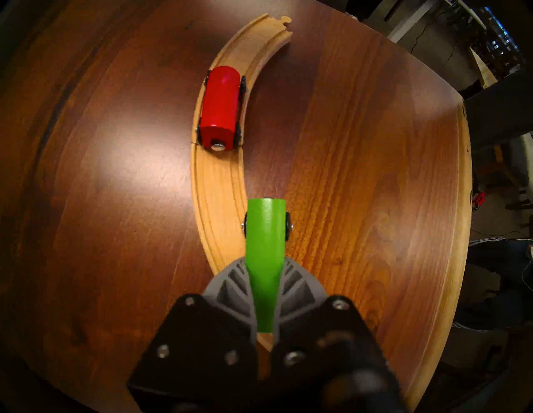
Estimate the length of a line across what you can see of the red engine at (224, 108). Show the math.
Actual size ≈ 2.3 cm
Edge pixels: (202, 106), (238, 110)
Size in pixels = √((238 - 202)² + (110 - 106)²) = 36 px
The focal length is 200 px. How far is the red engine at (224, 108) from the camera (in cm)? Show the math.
Distance = focal length · actual size / size in pixels = 200 · 2.3 / 36 = 12.8 cm
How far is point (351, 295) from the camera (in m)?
0.17
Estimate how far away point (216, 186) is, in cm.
14.8
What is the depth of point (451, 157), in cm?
22.9
